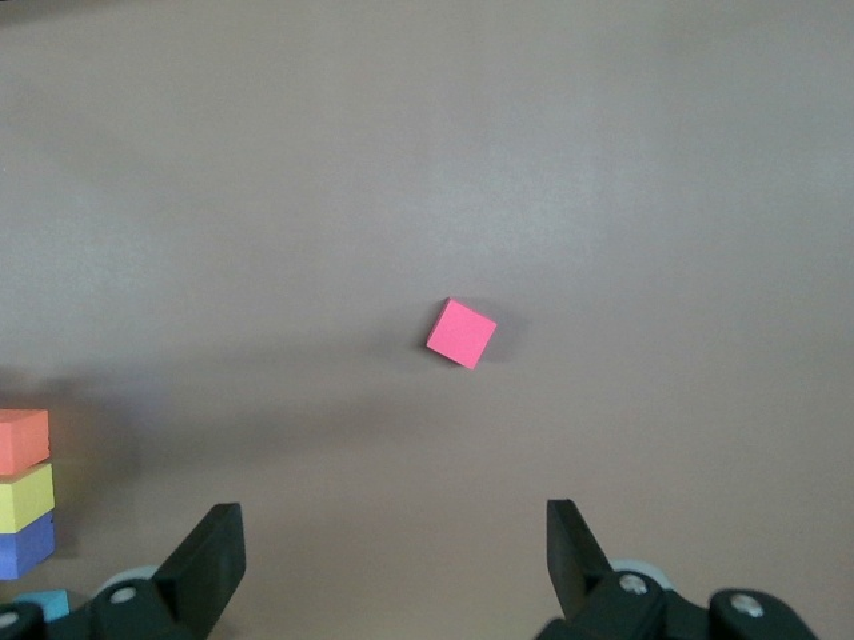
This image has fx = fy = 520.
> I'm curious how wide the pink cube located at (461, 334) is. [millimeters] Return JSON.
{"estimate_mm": 60}
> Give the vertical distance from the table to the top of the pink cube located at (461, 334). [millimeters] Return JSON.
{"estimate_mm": 58}
